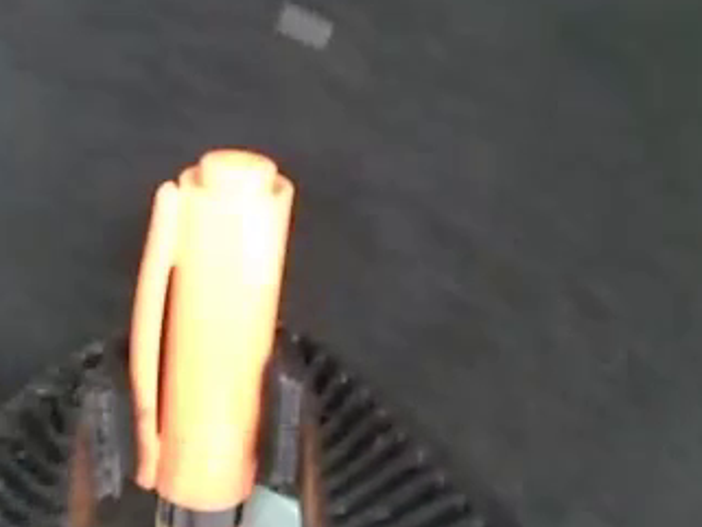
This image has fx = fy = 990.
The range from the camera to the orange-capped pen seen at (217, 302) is 11.7 centimetres.
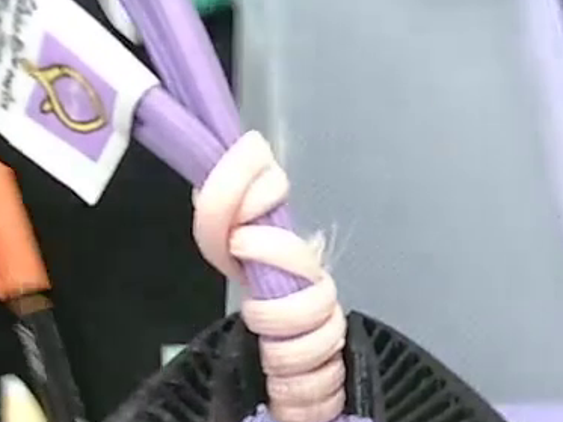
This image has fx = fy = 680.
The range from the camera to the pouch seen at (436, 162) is 24.6 centimetres.
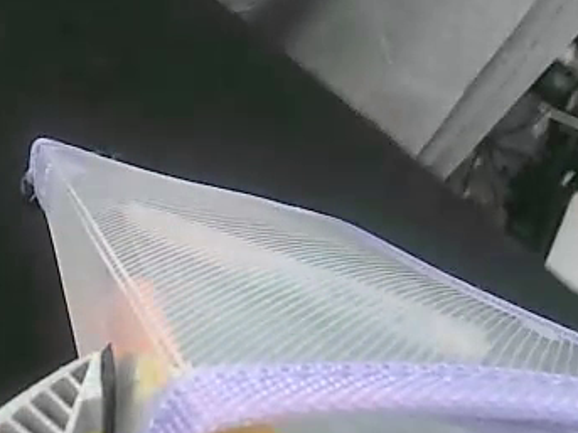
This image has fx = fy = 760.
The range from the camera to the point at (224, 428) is 10.0 centimetres.
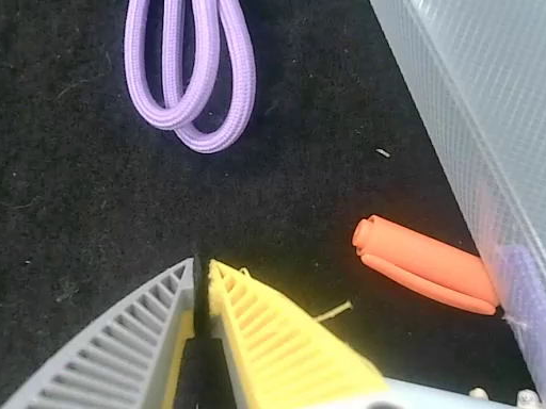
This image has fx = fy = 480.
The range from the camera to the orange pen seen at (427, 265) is 12.9 centimetres.
